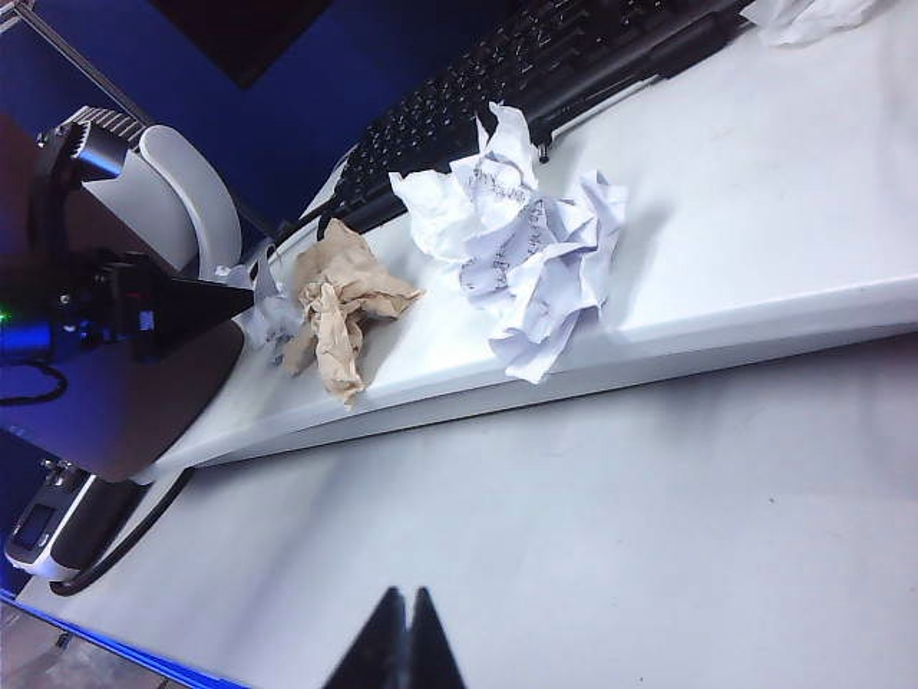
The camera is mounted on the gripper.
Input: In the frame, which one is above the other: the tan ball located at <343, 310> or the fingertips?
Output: the tan ball located at <343, 310>
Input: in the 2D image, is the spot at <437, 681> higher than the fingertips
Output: no
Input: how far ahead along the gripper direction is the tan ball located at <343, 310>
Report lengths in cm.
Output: 24.6 cm
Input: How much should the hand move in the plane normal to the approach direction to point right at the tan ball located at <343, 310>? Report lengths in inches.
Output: 2.5 in to the left and 3.5 in down
